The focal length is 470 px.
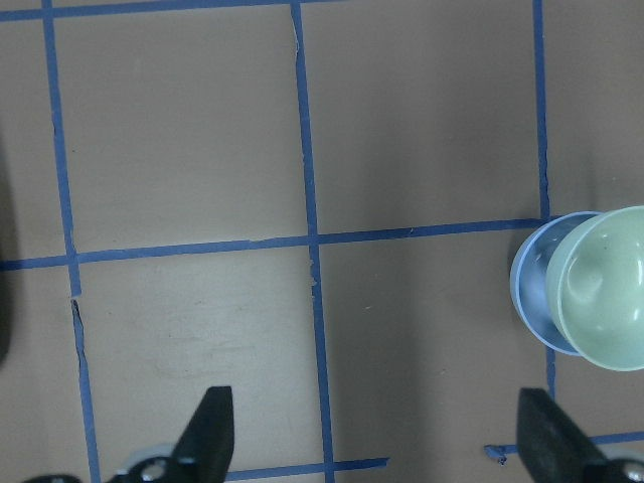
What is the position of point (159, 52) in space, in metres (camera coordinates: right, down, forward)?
(-0.163, -0.188, 0.460)

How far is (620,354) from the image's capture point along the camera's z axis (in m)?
0.415

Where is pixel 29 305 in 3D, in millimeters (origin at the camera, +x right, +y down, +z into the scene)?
(-300, 63, 473)

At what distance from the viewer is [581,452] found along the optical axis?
0.362ft

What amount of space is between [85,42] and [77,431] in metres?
0.394

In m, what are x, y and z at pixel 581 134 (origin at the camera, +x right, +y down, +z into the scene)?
(0.263, -0.112, 0.478)

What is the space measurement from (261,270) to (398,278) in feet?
0.466

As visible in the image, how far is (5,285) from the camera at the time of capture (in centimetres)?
47.1

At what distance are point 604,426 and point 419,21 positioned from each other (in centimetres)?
46.8

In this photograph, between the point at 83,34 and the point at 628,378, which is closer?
the point at 83,34

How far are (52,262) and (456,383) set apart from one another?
0.433 meters

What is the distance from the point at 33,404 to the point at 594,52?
2.224 feet

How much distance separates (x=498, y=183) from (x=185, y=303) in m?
0.343

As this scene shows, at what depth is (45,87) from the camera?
459mm

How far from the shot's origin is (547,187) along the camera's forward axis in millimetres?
481

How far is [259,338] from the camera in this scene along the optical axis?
48.2 centimetres

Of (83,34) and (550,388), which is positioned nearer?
(83,34)

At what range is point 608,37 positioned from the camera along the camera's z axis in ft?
1.548

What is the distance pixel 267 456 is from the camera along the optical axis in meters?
0.491

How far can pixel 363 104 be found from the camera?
46.9 cm
